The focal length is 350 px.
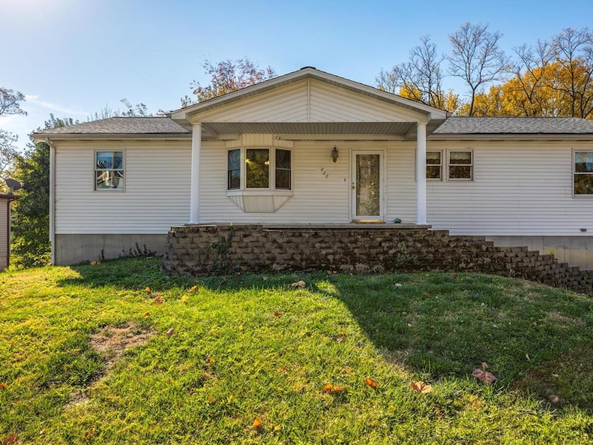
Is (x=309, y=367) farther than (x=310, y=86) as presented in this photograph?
No

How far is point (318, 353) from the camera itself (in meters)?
3.72

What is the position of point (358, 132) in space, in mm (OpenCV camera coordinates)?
(1792, -2572, 9811)

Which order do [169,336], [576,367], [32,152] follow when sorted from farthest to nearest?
1. [32,152]
2. [169,336]
3. [576,367]

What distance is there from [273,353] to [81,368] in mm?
1944

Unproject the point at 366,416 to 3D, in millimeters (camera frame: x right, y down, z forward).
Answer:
(567, 1555, 2817)

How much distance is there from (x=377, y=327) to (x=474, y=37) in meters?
27.6

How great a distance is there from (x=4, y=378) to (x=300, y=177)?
7953 millimetres

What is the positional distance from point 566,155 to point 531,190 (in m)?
1.45

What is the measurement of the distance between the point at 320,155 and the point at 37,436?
8.79 metres

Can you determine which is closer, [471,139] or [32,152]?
[471,139]

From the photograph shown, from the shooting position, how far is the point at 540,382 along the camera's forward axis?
3128mm

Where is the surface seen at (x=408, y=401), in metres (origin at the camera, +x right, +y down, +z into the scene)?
(0.96, 1.51, 2.95)

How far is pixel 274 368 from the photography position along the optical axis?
11.5ft

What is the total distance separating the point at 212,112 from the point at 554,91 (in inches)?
933

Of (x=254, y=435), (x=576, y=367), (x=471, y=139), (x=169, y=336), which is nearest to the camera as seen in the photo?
(x=254, y=435)

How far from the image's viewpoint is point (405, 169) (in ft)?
33.7

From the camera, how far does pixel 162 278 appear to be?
23.2ft

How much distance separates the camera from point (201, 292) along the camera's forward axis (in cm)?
589

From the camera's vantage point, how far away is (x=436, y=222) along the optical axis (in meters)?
10.3

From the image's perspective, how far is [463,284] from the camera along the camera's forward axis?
576cm

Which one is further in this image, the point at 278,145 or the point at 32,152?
the point at 32,152

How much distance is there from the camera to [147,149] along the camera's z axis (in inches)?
428
